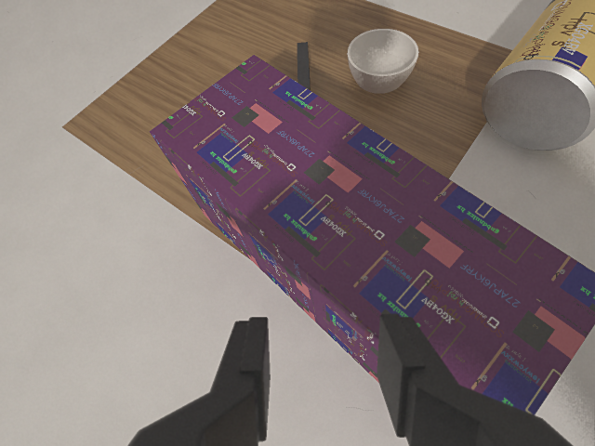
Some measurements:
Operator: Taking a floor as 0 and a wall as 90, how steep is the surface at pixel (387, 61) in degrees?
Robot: 0 degrees
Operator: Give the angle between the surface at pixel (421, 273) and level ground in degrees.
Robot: 0 degrees
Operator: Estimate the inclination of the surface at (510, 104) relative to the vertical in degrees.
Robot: 0 degrees
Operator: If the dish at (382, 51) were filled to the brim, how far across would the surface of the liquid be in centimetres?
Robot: 5.5 cm
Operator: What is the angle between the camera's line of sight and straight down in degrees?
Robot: 28 degrees
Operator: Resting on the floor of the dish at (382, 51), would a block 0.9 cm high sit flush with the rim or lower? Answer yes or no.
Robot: yes
